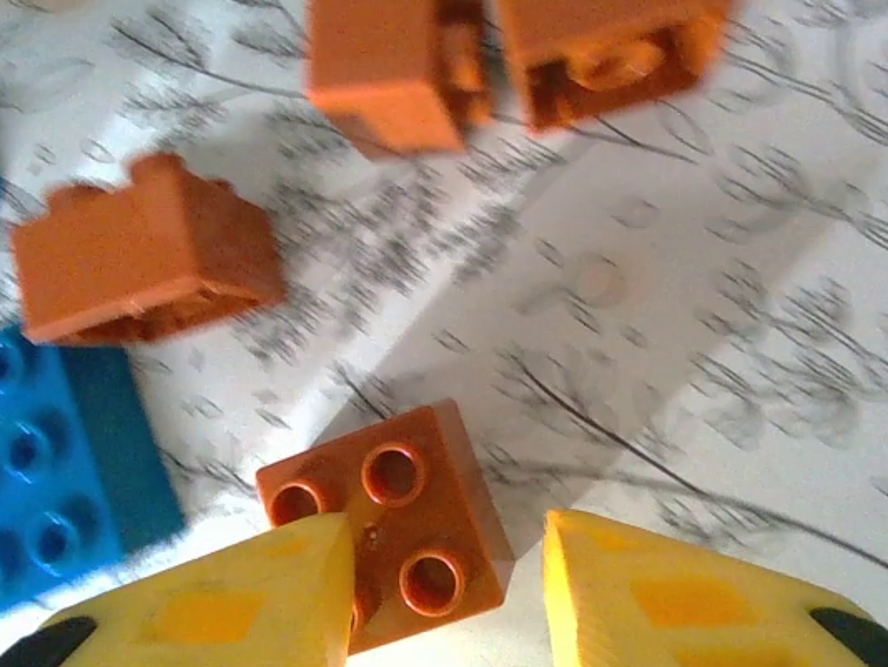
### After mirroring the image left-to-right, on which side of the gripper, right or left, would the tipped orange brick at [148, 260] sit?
Right

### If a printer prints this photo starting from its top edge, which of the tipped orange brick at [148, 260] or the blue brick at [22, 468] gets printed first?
The tipped orange brick

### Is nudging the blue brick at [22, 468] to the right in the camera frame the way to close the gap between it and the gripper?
Yes

